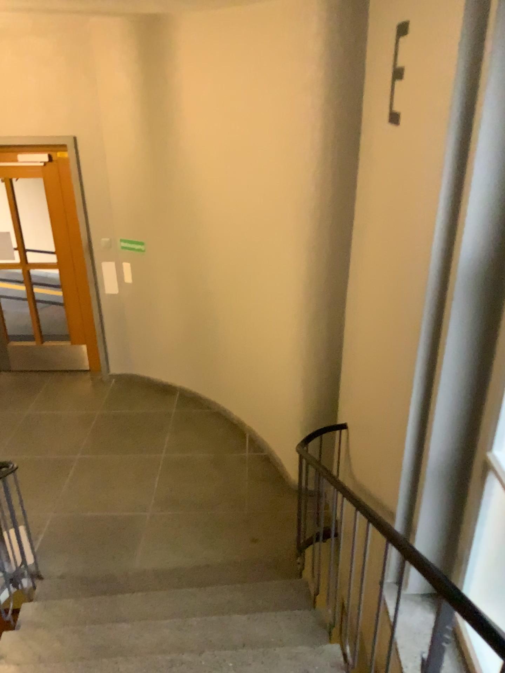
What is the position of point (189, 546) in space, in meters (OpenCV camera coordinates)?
(-0.42, 1.48, 3.78)

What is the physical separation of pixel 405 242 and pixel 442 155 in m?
0.51

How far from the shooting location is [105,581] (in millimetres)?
3354

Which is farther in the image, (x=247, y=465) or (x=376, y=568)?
(x=247, y=465)

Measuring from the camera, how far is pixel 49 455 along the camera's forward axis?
4.73 m

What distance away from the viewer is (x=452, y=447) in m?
2.22

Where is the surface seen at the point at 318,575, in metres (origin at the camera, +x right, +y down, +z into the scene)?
(0.36, 1.32, 2.97)

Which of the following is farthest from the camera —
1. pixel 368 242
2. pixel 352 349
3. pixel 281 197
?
pixel 281 197

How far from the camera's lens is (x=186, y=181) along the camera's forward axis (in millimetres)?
4648

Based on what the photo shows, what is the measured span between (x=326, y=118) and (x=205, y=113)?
55.1 inches

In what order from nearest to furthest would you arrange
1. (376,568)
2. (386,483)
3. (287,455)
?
1. (376,568)
2. (386,483)
3. (287,455)

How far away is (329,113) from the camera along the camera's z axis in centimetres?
316

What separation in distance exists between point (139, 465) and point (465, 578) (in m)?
2.96

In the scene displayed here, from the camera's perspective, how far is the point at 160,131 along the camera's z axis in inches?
183

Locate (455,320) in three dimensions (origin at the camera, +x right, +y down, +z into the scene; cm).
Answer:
(73, -3, 200)

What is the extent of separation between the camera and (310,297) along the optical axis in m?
3.62

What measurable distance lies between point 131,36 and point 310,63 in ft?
7.14

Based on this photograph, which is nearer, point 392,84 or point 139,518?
point 392,84

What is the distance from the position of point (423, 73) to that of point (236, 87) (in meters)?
2.20

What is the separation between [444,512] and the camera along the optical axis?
2.35 metres

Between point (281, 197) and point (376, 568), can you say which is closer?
point (376, 568)

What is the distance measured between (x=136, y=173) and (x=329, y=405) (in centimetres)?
269

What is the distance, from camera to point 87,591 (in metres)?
3.22
